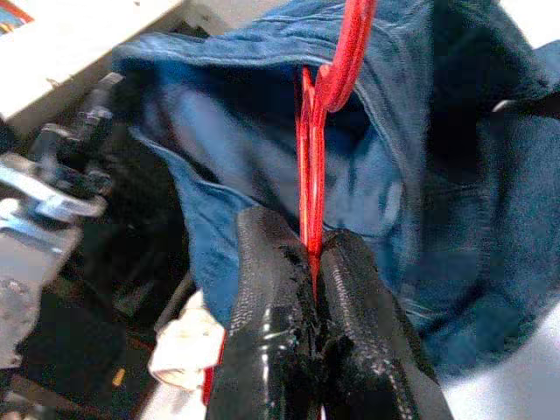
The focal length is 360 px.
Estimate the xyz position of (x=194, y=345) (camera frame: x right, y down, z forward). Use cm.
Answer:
(-14.4, 22.5, 57.8)

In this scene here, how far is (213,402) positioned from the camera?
2.12 inches

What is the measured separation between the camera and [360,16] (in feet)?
0.205

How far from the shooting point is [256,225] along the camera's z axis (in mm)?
79

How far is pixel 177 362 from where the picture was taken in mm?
563

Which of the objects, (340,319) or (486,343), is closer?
(340,319)

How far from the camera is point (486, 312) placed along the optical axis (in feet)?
0.695

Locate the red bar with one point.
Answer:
(312,165)

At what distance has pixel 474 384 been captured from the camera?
0.201 m

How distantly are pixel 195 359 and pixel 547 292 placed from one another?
502 millimetres

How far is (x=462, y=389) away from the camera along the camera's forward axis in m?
0.205

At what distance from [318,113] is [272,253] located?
0.038 m

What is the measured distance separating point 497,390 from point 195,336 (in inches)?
19.21

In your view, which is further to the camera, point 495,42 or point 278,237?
point 495,42

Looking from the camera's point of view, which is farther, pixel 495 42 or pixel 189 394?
pixel 189 394

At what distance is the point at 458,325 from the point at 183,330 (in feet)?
1.606

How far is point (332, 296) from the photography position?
65mm

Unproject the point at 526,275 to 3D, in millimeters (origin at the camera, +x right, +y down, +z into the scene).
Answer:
(145, 39, 207)
